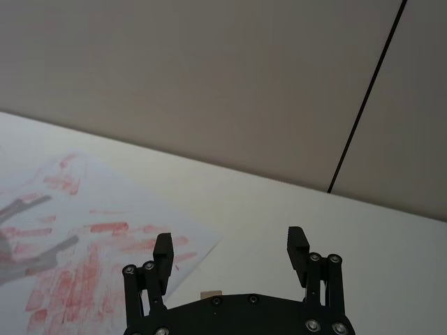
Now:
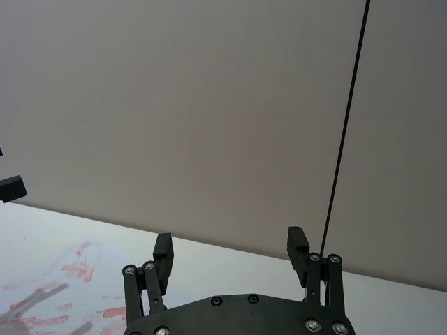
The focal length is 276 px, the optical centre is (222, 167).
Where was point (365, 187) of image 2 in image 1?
[403, 102]
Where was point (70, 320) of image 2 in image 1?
[54, 233]
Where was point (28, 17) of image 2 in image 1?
out of view
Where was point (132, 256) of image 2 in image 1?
[122, 171]
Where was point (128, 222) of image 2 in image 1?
[119, 137]
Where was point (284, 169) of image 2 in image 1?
[306, 77]
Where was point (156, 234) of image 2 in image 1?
[149, 150]
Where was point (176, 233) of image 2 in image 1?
[169, 150]
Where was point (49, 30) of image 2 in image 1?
out of view
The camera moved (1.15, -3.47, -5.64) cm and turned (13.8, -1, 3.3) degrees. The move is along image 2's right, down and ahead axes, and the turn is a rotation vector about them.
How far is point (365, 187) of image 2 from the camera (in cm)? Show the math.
Match in image 1: (403, 102)
Lens distortion: small
Corrected for the turn = (403, 102) rotated by (-13.8, 1, -3.3) degrees = (402, 159)
Disparity in x = 402 - 365 = 37 px
Pixels from centre = 402 - 222 = 180 px
Depth = (focal length * move right - pixels from centre * move ahead) / disparity = (276 * 1.15 - 180 * (-5.64)) / 37 = (317.4 - (-1015.2)) / 37 = 1332.6 / 37 = 36.0 cm
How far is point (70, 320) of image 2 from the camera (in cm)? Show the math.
Match in image 1: (54, 233)
Lens distortion: small
Corrected for the turn = (54, 233) rotated by (-13.8, 1, -3.3) degrees = (51, 319)
Disparity in x = 51 - 70 = -19 px
Pixels from centre = 51 - 222 = -171 px
Depth = (focal length * move right - pixels from centre * move ahead) / disparity = (276 * 1.15 - (-171) * (-5.64)) / (-19) = (317.4 - 964.44) / (-19) = -647.04 / (-19) = 34.1 cm
